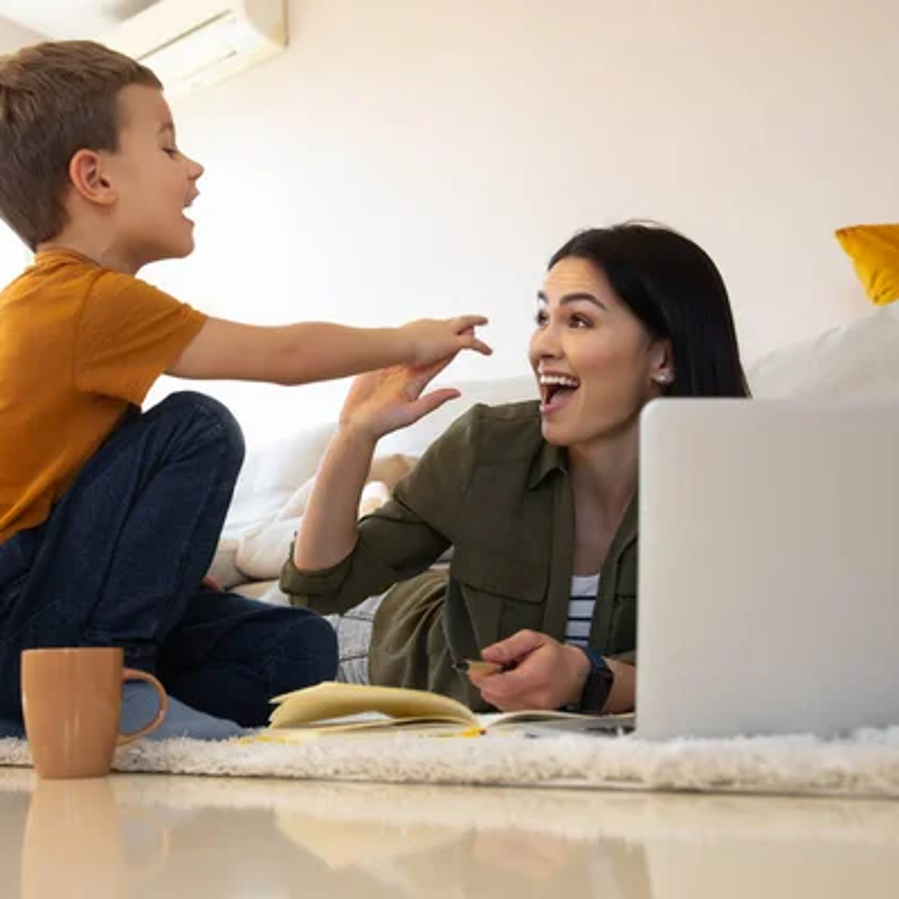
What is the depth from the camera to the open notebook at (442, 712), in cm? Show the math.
Edges: (269, 721), (633, 716)
Physical span parallel to the image plane ≈ 33.2 cm
Span in the image = √((633 − 269)² + (721 − 716)²) = 364 px
Focal length ≈ 1310 px
Distance = focal length × physical span / span in the image = 1310 × 33.2 / 364 = 119.5 cm
